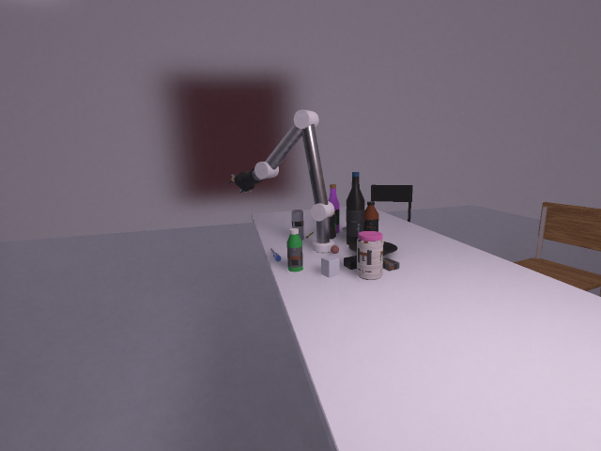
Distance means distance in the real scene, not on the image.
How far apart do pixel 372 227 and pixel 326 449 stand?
0.96 m

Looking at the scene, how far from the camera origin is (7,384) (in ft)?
6.07

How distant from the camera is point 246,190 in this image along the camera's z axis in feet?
4.71

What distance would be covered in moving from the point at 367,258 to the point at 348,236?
1.247 feet

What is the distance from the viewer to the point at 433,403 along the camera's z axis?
517 millimetres

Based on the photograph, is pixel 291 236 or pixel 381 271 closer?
pixel 381 271

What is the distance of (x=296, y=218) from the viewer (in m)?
1.43

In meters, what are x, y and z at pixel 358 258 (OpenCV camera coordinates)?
(0.179, 0.104, 1.010)

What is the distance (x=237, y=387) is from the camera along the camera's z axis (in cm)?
176.6

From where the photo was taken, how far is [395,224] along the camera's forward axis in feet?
5.60

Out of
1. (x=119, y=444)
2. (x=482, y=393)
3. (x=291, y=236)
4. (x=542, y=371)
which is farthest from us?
(x=119, y=444)

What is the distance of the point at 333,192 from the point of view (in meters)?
1.53

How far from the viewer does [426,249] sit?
4.188 feet

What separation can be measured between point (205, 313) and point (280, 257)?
5.458 ft

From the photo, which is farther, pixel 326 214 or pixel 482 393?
pixel 326 214

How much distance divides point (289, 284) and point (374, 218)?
539mm

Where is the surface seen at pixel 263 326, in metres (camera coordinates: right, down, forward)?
(-0.270, 0.736, 2.369)
